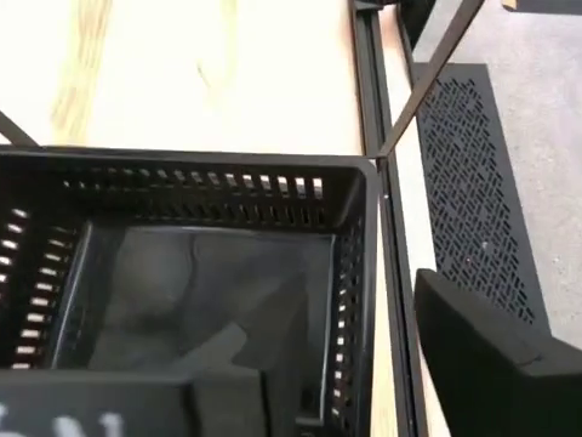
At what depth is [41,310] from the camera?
7.32 inches

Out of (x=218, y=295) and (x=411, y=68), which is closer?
(x=218, y=295)

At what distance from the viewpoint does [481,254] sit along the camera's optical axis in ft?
1.803

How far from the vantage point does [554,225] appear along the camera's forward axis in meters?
1.179

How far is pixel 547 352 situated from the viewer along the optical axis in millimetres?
59

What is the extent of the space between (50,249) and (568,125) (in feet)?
5.233

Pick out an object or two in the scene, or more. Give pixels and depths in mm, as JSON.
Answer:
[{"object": "top black basket", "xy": [173, 262], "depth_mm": 211}]

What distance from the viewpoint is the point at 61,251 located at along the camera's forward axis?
198mm

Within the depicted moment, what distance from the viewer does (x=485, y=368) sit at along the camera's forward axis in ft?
0.208

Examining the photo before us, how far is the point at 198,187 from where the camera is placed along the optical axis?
0.594 ft

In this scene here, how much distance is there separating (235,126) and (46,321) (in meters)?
0.179

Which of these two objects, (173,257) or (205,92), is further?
(205,92)

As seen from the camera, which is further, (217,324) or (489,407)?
(217,324)

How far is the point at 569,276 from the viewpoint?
1131 mm

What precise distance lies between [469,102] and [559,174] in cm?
85.0

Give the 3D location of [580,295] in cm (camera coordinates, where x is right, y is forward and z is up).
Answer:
(87.7, 111.4, -23.4)

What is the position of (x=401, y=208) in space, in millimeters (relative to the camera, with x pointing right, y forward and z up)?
(75, 258, 7)

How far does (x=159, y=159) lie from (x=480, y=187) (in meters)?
0.546
